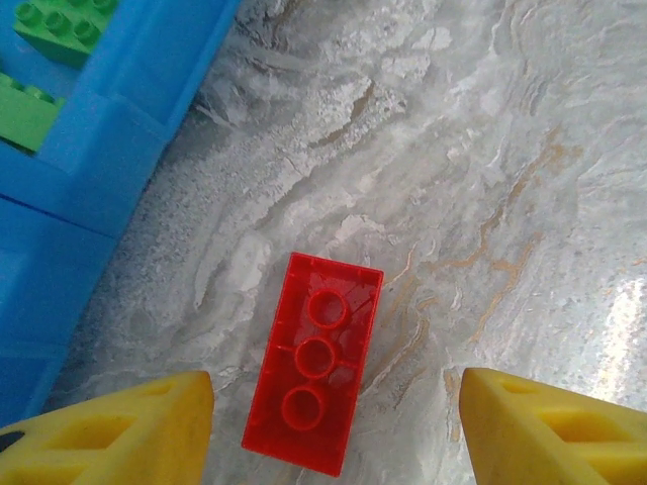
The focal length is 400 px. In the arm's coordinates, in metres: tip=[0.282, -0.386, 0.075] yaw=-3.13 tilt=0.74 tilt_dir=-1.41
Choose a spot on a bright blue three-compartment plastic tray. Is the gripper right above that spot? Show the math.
Bright blue three-compartment plastic tray: at (68, 196)
Going straight down, the gripper lands at: (349, 382)
Offset right in the picture: about -0.079 m
Offset up in the picture: about 0.054 m
Picture right, in the arm's axes = (cos(yaw), sin(yaw)) = (cos(-3.13), sin(-3.13)) = (-1.000, -0.012)
Picture up, in the arm's axes = (-sin(yaw), cos(yaw)) = (0.012, -1.000)
Move = offset right * picture right + offset up * picture up = -0.079 * (-1.000, -0.012) + 0.054 * (0.012, -1.000) = (0.080, -0.053) m
Goal = tip + move = (0.282, -0.386) + (0.080, -0.053) = (0.362, -0.439) m
Distance to move = sqrt(0.080^2 + (-0.053)^2) = 0.096 m
Lined up (within 0.02 m)? 0.096 >= 0.02, so no
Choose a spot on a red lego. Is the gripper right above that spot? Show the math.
Red lego: at (304, 401)
Going straight down, the gripper lands at: (349, 382)
Offset right in the picture: about -0.015 m
Offset up in the picture: about -0.006 m
Picture right, in the arm's axes = (cos(yaw), sin(yaw)) = (cos(-3.13), sin(-3.13)) = (-1.000, -0.012)
Picture up, in the arm's axes = (-sin(yaw), cos(yaw)) = (0.012, -1.000)
Move = offset right * picture right + offset up * picture up = -0.015 * (-1.000, -0.012) + (-0.006) * (0.012, -1.000) = (0.015, 0.006) m
Goal = tip + move = (0.282, -0.386) + (0.015, 0.006) = (0.297, -0.380) m
Distance to move = sqrt(0.015^2 + 0.006^2) = 0.016 m
Lined up (within 0.02 m)? 0.016 < 0.02, so yes
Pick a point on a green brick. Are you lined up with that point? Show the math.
Green brick: at (64, 29)
Going straight down, the gripper lands at: (349, 382)
Offset right in the picture: about -0.120 m
Offset up in the picture: about 0.144 m
Picture right, in the arm's axes = (cos(yaw), sin(yaw)) = (cos(-3.13), sin(-3.13)) = (-1.000, -0.012)
Picture up, in the arm's axes = (-sin(yaw), cos(yaw)) = (0.012, -1.000)
Move = offset right * picture right + offset up * picture up = -0.120 * (-1.000, -0.012) + 0.144 * (0.012, -1.000) = (0.122, -0.143) m
Goal = tip + move = (0.282, -0.386) + (0.122, -0.143) = (0.404, -0.529) m
Distance to move = sqrt(0.122^2 + (-0.143)^2) = 0.188 m
Lined up (within 0.02 m)? 0.188 >= 0.02, so no
